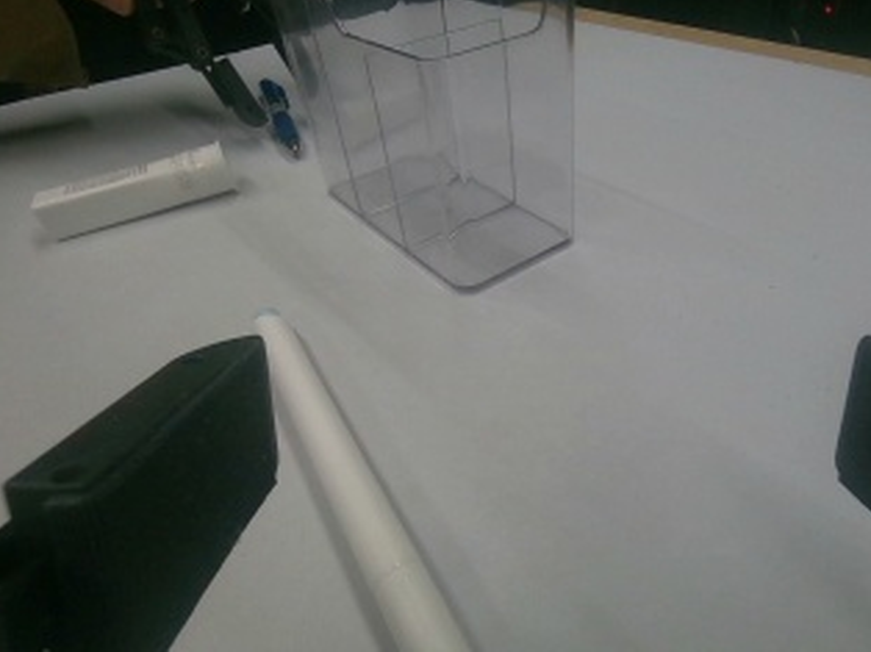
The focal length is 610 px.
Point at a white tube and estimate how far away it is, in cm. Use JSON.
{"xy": [414, 611], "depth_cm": 12.8}
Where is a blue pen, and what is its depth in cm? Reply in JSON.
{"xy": [276, 106], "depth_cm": 39.0}
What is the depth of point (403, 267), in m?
0.250
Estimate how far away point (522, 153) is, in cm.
21.3
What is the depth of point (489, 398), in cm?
18.8
